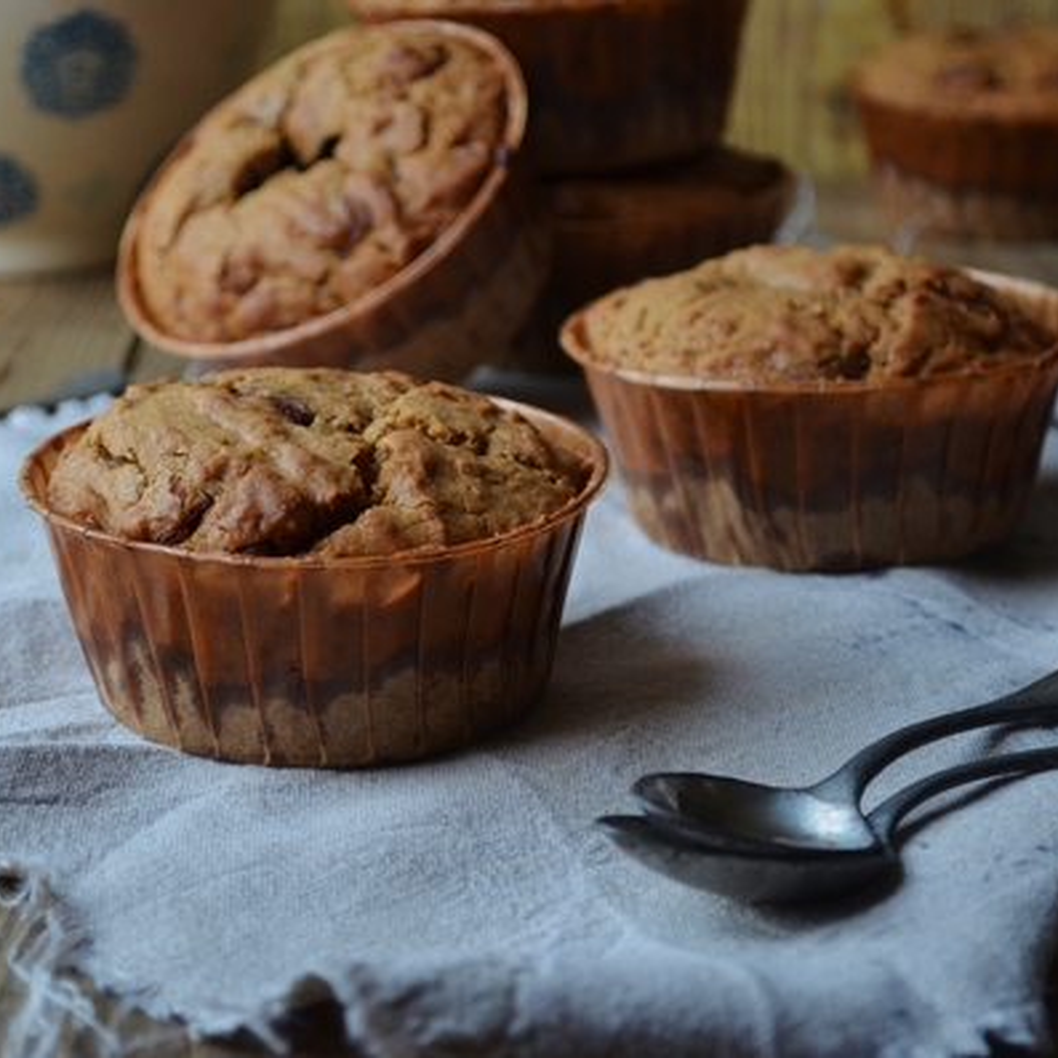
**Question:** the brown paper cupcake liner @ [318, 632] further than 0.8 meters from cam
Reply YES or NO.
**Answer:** NO

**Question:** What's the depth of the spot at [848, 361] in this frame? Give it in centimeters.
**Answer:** 46.2 centimeters

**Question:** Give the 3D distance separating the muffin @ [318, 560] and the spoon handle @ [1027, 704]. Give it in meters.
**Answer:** 0.106 meters

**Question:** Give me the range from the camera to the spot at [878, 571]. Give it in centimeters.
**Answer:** 47.6 centimeters

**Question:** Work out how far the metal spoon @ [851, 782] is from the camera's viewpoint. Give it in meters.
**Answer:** 0.385 meters

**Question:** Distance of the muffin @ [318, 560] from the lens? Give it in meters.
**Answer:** 0.388 meters

